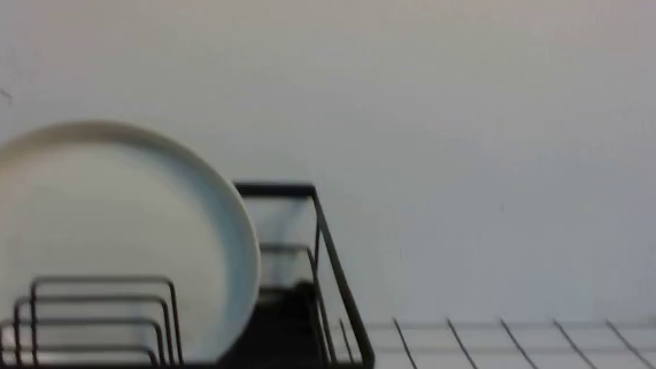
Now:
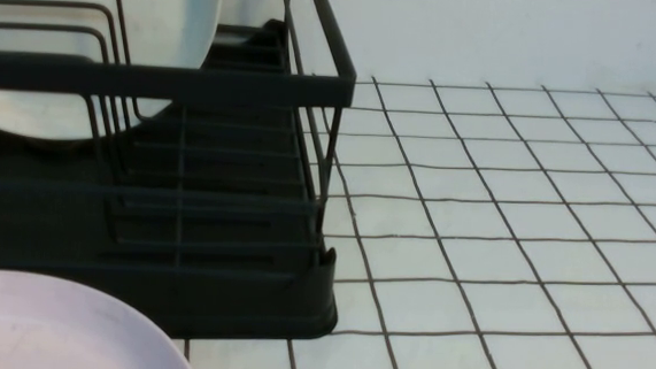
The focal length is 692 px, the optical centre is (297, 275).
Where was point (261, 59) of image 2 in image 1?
[292, 317]
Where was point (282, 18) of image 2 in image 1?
[311, 282]
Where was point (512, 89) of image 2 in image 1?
[526, 325]
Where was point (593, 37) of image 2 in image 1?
[592, 275]
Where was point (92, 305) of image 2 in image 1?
out of view
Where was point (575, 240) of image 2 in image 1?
out of view
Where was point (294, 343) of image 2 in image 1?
out of view
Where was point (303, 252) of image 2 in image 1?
out of view
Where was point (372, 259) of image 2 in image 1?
out of view
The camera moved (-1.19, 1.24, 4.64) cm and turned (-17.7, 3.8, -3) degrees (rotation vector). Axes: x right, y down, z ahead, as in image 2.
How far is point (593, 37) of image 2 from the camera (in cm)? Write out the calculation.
Same point in image 1: (592, 275)
Lens distortion: small
Without the rotation = (592, 275) rotated by (17.7, -3.8, 3) degrees = (556, 72)
Disparity in x = 556 − 593 = -37 px
Pixels from centre = 556 − 297 = 259 px
Depth = (focal length × move right − pixels from centre × move ahead) ÷ disparity = (692 × (-1.19) − 259 × 4.64) ÷ (-37) = (-823.48 − 1201.76) ÷ (-37) = -2025.24 ÷ (-37) = 54.7 cm
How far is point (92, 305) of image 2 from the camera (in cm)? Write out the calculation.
Same point in image 1: out of view, so can't triangulate
Depth by eye ≈ 29.8 cm
